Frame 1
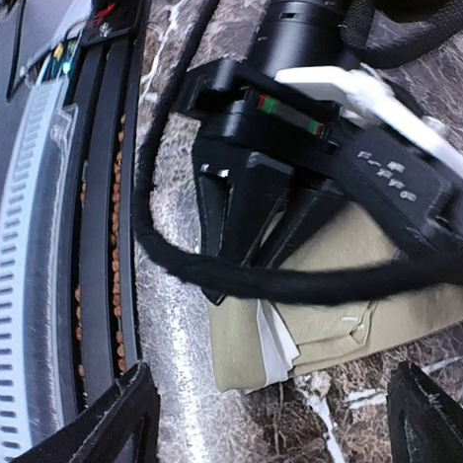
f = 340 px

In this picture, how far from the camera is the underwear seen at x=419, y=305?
roughly 16.2 centimetres
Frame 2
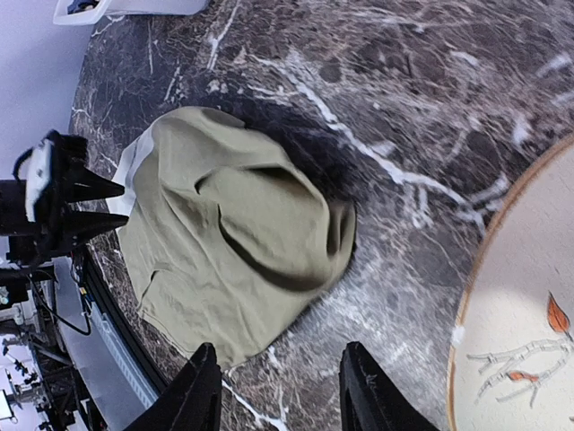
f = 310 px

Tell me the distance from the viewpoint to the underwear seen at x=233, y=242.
roughly 22.3 centimetres
